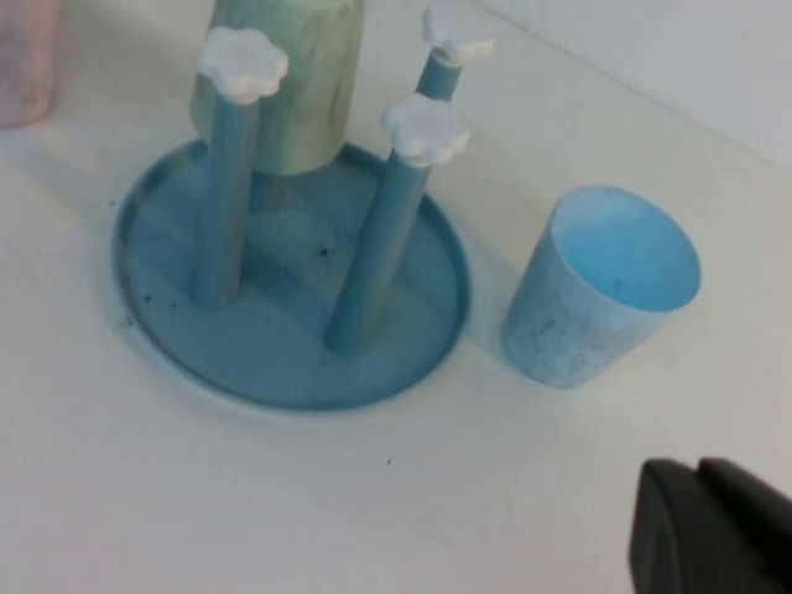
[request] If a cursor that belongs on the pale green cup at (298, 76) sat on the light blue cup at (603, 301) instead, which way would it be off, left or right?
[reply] right
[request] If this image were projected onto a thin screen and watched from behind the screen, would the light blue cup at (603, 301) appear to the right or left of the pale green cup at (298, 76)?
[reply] left
